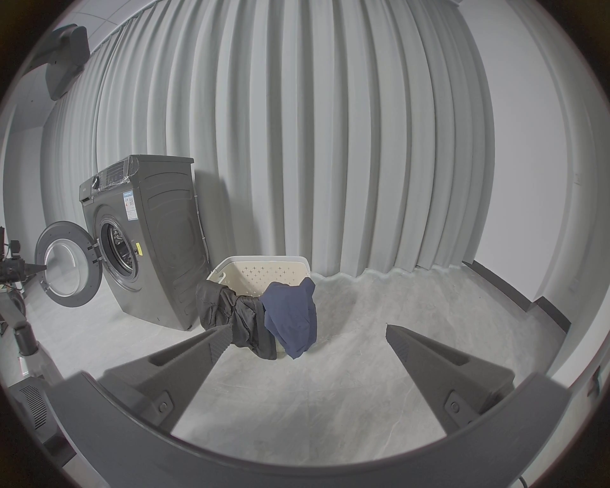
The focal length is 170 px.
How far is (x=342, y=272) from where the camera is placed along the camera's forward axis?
120.3 cm

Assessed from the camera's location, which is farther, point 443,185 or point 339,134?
point 443,185

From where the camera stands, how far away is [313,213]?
105.6cm

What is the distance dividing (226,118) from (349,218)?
96.4 centimetres

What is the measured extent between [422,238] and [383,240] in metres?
0.30

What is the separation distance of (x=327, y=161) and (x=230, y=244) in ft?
2.71

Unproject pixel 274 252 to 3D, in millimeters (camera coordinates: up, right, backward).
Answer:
(-54, -203, -1068)

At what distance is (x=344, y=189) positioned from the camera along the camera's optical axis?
0.98m

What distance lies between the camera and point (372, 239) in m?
1.14

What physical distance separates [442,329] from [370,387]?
1.706 feet

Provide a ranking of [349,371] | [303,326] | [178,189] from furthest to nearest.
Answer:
[178,189] > [349,371] > [303,326]

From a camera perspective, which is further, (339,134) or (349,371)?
(339,134)

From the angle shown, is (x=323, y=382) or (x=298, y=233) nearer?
(x=323, y=382)

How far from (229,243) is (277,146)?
71.4 centimetres

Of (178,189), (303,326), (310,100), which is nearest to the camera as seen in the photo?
(303,326)

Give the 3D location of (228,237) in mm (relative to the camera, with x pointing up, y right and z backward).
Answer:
(44, -527, -1084)

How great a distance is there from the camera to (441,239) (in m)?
1.12

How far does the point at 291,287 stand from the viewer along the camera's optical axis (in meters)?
0.50

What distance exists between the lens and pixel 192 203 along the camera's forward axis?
0.78 metres

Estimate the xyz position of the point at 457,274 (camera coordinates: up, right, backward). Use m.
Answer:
(-0.263, 1.324, -1.114)

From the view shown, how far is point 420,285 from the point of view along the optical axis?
1.03 meters

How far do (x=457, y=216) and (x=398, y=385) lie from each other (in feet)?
4.17

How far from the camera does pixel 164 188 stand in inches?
22.13
